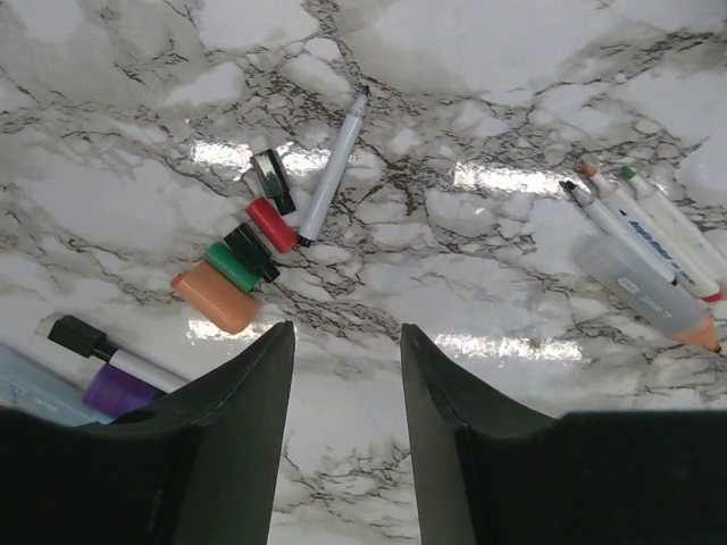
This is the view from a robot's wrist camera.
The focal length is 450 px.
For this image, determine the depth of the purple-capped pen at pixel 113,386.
24 cm
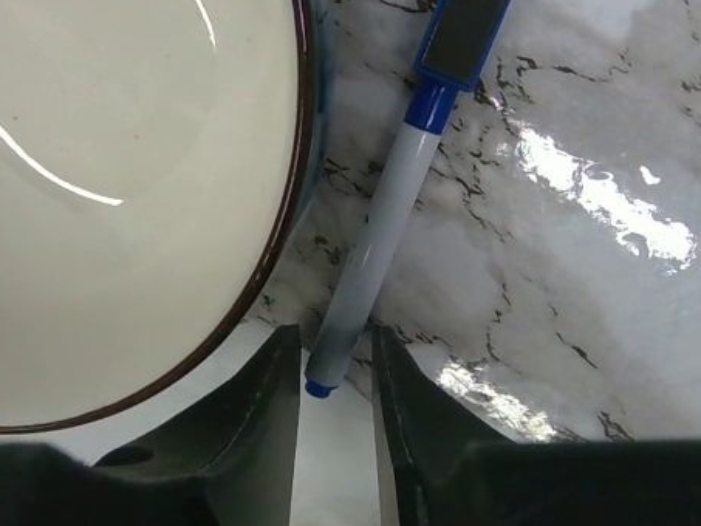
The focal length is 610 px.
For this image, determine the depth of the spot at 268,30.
12 cm
